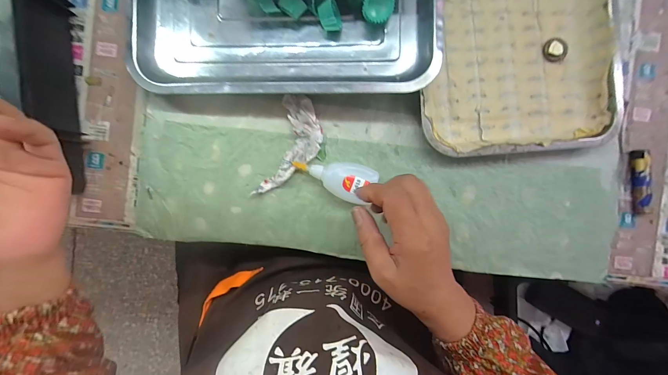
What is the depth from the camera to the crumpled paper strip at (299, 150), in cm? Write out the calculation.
Edge pixels: (298, 94), (265, 192)
True size parallel to the image plane ~ 12.5 cm
Size in pixels = sqrt((298 - 265)**2 + (192 - 94)**2) = 103 px
Focal length ~ 280 px
Depth = focal length * true size / size in pixels = 280 * 12.5 / 103 = 34.0 cm
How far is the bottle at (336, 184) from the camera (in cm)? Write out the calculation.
Edge pixels: (292, 162), (363, 186)
True size parallel to the image plane ~ 8.8 cm
Size in pixels = sqrt((363 - 292)**2 + (186 - 162)**2) = 75 px
Depth = focal length * true size / size in pixels = 280 * 8.8 / 75 = 32.9 cm
